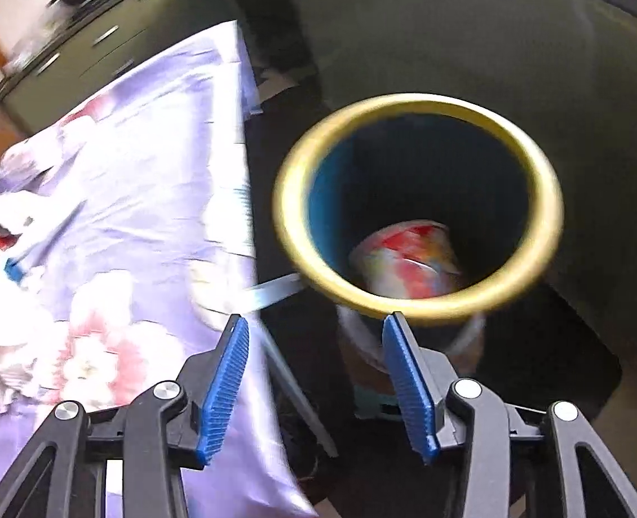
estimated depth of point (330, 512):
68.5 cm
dist point (176, 121) to point (465, 233):
35.3 cm
camera-to-point (222, 355) distance:
9.5 cm
